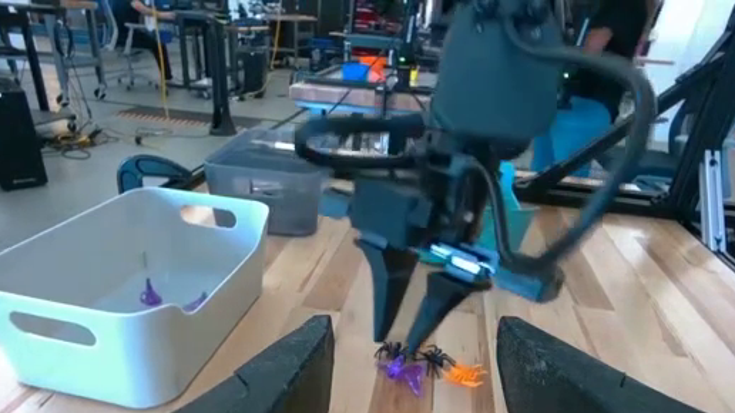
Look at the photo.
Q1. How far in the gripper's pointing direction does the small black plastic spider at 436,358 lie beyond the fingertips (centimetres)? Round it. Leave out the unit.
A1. 23

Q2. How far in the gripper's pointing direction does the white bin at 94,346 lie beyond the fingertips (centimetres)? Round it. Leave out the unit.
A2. 14

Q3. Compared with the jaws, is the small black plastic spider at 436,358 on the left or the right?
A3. right

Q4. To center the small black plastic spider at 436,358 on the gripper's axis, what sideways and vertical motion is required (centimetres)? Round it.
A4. right: 4, then down: 14

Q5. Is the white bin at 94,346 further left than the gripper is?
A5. yes

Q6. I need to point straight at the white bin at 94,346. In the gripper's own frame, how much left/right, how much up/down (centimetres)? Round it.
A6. left: 18, then down: 9

